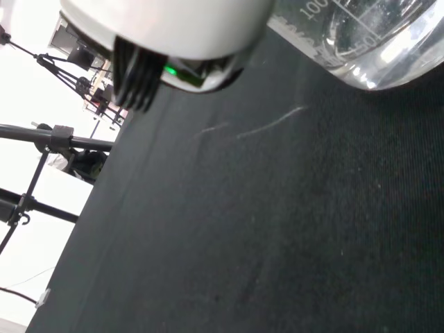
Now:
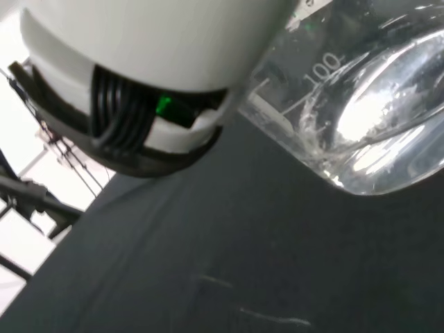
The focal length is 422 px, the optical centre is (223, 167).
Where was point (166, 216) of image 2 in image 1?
[173, 103]
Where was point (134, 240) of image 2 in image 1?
[150, 137]
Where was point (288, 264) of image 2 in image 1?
[278, 71]
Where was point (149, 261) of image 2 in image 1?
[161, 146]
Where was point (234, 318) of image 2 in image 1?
[231, 147]
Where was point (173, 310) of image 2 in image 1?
[181, 172]
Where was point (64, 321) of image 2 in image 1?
[103, 229]
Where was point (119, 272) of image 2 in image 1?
[140, 168]
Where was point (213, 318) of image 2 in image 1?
[214, 158]
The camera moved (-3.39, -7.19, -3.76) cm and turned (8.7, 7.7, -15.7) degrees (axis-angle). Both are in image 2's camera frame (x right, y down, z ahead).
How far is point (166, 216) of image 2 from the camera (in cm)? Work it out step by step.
Match in image 1: (173, 103)
Lens distortion: small
With the camera's turn undone = (173, 103) rotated by (-8.7, -7.7, 15.7) degrees = (127, 147)
Parallax in y = 147 - 216 = -69 px
Pixels from centre = 147 - 167 = -20 px
Depth = (focal length · move down - pixels from centre · move ahead) / parallax = (422 · (-7.19) - (-20) · (-3.76)) / (-69) = (-3034.18 - 75.2) / (-69) = -3109.38 / (-69) = 45.1 cm
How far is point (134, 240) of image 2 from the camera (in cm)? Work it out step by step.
Match in image 1: (150, 137)
Lens distortion: small
With the camera's turn undone = (150, 137) rotated by (-8.7, -7.7, 15.7) degrees = (93, 173)
Parallax in y = 173 - 240 = -67 px
Pixels from centre = 173 - 167 = 6 px
Depth = (focal length · move down - pixels from centre · move ahead) / parallax = (422 · (-7.19) - 6 · (-3.76)) / (-67) = (-3034.18 - (-22.56)) / (-67) = -3011.62 / (-67) = 44.9 cm
